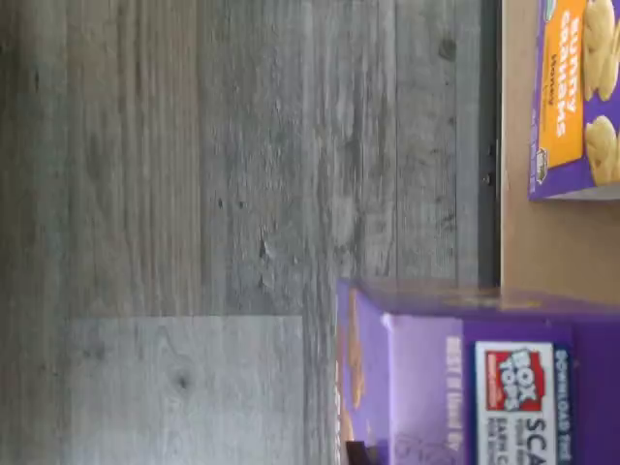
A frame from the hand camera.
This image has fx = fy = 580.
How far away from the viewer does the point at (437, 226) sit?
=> ~46.4 cm
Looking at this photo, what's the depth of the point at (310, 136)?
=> ~46.4 cm
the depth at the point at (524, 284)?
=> ~39.5 cm
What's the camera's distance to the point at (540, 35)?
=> ~38.1 cm
